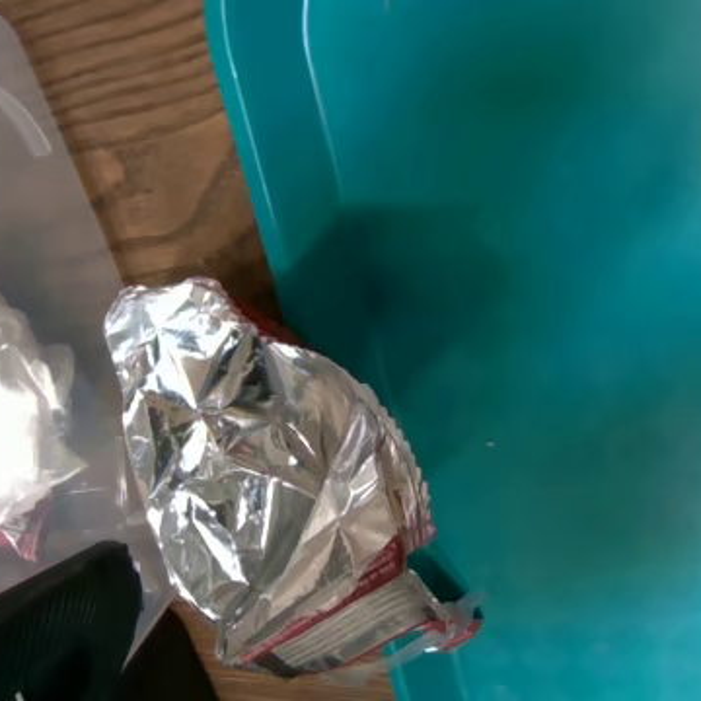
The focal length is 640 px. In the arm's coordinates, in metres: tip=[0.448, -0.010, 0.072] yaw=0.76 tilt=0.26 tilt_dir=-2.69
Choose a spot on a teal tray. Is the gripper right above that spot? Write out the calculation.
Teal tray: at (540, 166)
Where the gripper would land: (506, 382)
Error right in the image ~ 0.005 m
Error up in the image ~ 0.053 m
Image right, in the arm's axes = (cos(yaw), sin(yaw)) = (cos(0.76), sin(0.76)) = (0.725, 0.689)
Image up, in the arm's axes = (-sin(yaw), cos(yaw)) = (-0.689, 0.725)
Move = error right * image right + error up * image up = 0.005 * (0.725, 0.689) + 0.053 * (-0.689, 0.725) = (-0.033, 0.042) m
New position = tip + move = (0.448, -0.010) + (-0.033, 0.042) = (0.415, 0.032) m
Distance to move = sqrt((-0.033)**2 + 0.042**2) = 0.053 m
Lined up (within 0.02 m)? 0.053 >= 0.02, so no
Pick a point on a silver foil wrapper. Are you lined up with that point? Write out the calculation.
Silver foil wrapper: at (275, 474)
Where the gripper would land: (506, 382)
Error right in the image ~ -0.041 m
Error up in the image ~ -0.005 m
Image right, in the arm's axes = (cos(yaw), sin(yaw)) = (cos(0.76), sin(0.76)) = (0.725, 0.689)
Image up, in the arm's axes = (-sin(yaw), cos(yaw)) = (-0.689, 0.725)
Move = error right * image right + error up * image up = -0.041 * (0.725, 0.689) + (-0.005) * (-0.689, 0.725) = (-0.026, -0.032) m
New position = tip + move = (0.448, -0.010) + (-0.026, -0.032) = (0.422, -0.042) m
Distance to move = sqrt((-0.026)**2 + (-0.032)**2) = 0.041 m
Lined up (within 0.02 m)? 0.041 >= 0.02, so no
